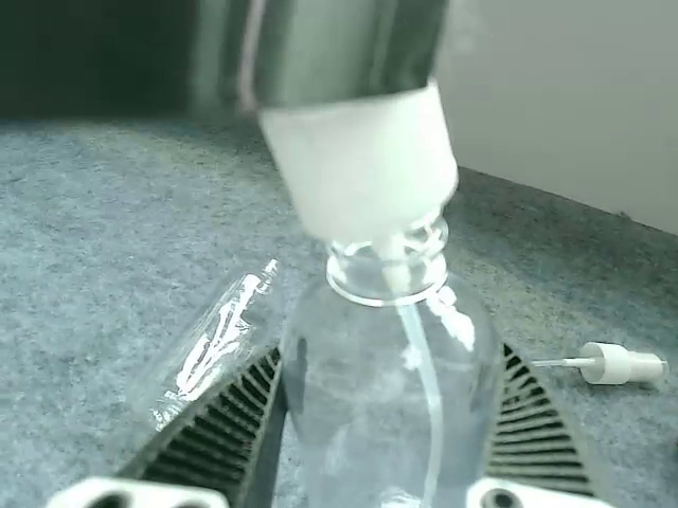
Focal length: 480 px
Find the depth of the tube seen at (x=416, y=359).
3.5 inches
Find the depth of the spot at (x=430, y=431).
3.7 inches
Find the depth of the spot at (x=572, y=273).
13.9 inches
